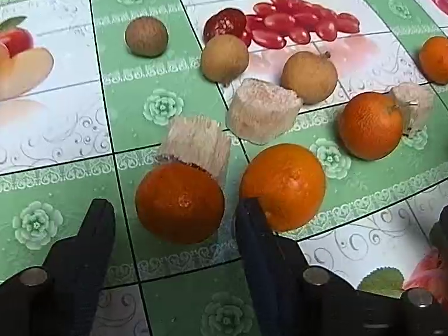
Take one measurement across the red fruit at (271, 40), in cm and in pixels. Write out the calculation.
Physical size ≈ 2.1 cm
Edge pixels: (251, 32), (284, 46)
Apparent size = √((284 - 251)² + (46 - 32)²) = 36 px
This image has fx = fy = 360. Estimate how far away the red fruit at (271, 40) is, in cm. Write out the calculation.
Depth = focal length · physical size / apparent size = 360 · 2.1 / 36 = 21.0 cm
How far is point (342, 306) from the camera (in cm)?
6.3
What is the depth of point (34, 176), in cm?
15.5
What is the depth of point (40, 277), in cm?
7.4
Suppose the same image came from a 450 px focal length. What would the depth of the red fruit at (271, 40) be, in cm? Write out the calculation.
Depth = focal length · physical size / apparent size = 450 · 2.1 / 36 = 26.2 cm
